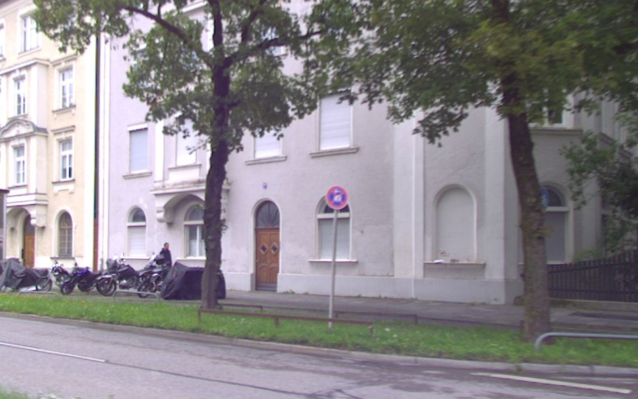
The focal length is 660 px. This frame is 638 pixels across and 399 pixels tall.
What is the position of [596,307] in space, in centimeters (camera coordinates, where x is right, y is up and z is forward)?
(712, -275, 1784)

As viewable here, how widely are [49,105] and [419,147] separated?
21.2 meters

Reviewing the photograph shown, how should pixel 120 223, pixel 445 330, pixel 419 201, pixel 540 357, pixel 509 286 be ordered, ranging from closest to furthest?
pixel 540 357 → pixel 445 330 → pixel 509 286 → pixel 419 201 → pixel 120 223

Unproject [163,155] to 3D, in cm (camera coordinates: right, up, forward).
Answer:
(-649, 177, 2695)

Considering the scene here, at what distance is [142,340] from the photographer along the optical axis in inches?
485

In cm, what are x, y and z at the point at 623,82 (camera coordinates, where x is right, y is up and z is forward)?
(502, 187, 1175)

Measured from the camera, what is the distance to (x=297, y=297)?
2287 cm

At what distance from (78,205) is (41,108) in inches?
227

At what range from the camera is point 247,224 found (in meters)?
24.9

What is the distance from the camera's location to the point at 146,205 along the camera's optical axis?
28.3 meters

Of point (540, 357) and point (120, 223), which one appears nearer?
point (540, 357)

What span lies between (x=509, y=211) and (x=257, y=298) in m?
8.59

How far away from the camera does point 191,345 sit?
1181 cm

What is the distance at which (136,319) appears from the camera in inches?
546

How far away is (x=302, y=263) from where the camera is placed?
23.2 metres

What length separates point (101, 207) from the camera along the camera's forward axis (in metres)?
30.0

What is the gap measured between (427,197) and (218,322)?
8.91 m

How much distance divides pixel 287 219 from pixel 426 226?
548 cm

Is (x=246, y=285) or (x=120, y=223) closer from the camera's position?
(x=246, y=285)

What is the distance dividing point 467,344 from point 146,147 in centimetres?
2129

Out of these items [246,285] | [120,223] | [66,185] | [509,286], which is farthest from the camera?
[66,185]

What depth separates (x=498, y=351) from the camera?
990cm
